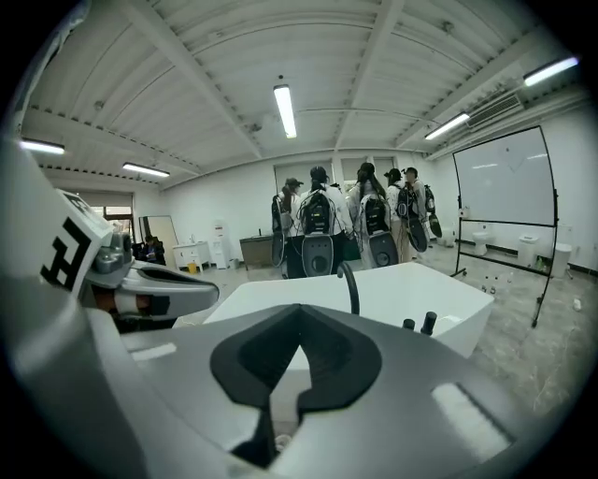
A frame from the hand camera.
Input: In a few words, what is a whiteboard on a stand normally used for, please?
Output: Writing and presenting information.
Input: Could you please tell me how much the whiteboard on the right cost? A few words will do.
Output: Can't tell from the photo.
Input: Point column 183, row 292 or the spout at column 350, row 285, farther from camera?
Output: The spout at column 350, row 285
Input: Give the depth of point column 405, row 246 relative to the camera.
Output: ~1.51 meters
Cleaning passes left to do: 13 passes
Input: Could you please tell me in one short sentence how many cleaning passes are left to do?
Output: There are 13 cleaning passes left to do.
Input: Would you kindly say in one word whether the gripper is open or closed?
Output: Open
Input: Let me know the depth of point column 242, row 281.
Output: ~2.65 meters
